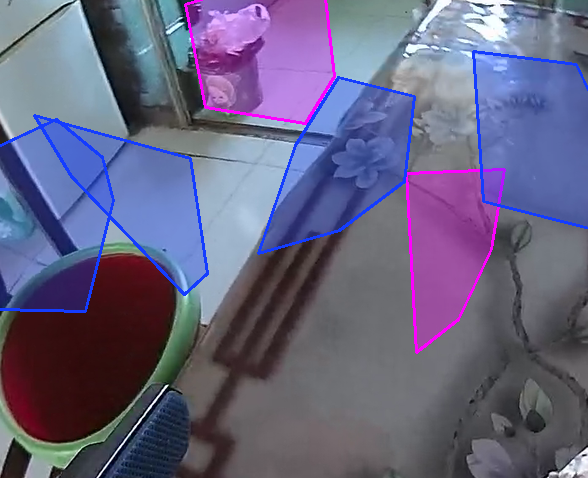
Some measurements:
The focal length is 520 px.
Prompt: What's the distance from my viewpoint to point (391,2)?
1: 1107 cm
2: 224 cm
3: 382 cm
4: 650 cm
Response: 2

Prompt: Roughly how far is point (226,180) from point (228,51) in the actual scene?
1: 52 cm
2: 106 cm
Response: 1

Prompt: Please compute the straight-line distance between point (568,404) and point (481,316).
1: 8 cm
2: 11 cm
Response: 1

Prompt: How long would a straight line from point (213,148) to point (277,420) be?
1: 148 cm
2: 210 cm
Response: 1

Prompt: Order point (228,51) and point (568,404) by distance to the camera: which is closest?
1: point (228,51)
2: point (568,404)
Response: 2

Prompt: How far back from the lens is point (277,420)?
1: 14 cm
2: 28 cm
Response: 2

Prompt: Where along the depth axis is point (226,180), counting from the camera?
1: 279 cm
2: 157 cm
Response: 2

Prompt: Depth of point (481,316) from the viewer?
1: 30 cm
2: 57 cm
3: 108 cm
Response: 1

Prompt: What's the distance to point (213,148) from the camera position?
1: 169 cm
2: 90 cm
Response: 1

